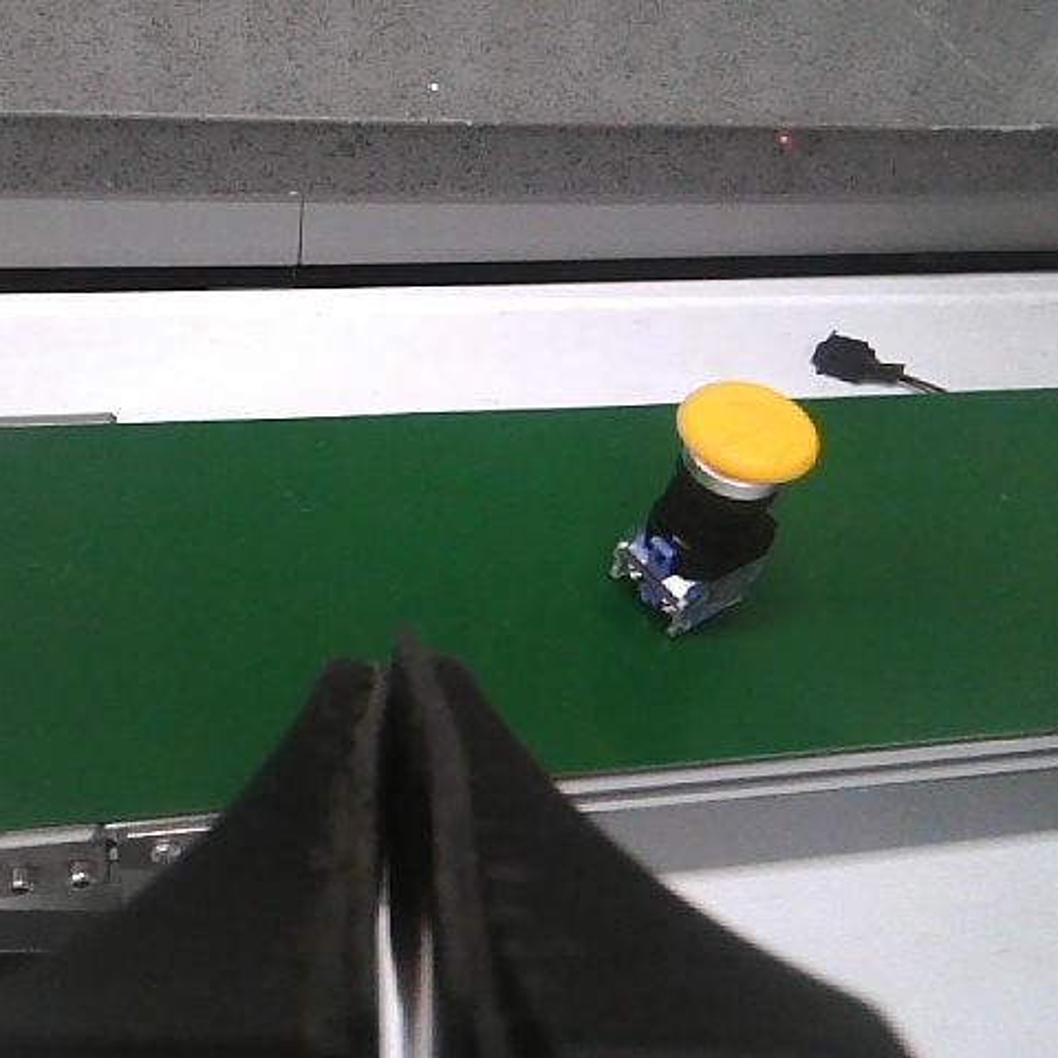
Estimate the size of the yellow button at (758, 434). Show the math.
Real span ≈ 3.8 cm
Edges: (677, 414), (818, 449)
Apparent span = √((818 - 677)² + (449 - 414)²) = 145 px
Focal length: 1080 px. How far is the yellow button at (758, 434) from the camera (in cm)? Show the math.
Distance from the camera = focal length · real span / apparent span = 1080 · 3.8 / 145 = 28.3 cm
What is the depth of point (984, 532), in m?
0.378
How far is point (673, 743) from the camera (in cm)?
31.0
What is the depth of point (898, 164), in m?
0.551
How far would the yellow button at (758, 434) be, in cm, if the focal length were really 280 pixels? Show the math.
Distance from the camera = focal length · real span / apparent span = 280 · 3.8 / 145 = 7.3 cm
